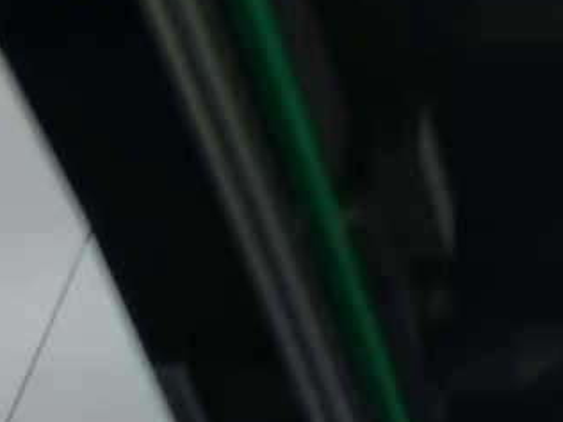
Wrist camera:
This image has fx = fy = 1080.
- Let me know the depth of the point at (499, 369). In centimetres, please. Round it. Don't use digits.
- three hundred forty-three centimetres
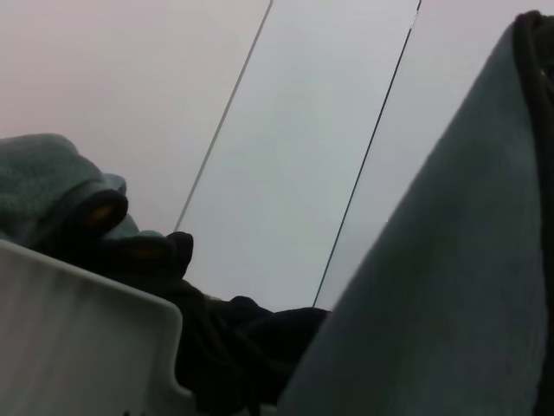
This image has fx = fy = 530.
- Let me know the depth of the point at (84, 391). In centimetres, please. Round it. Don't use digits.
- twenty-three centimetres
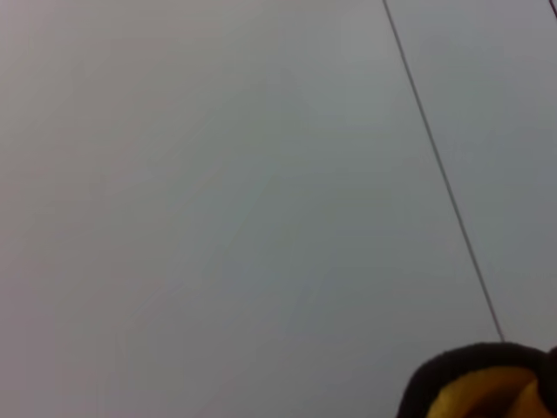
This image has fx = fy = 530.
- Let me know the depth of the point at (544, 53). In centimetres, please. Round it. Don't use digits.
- sixty-eight centimetres
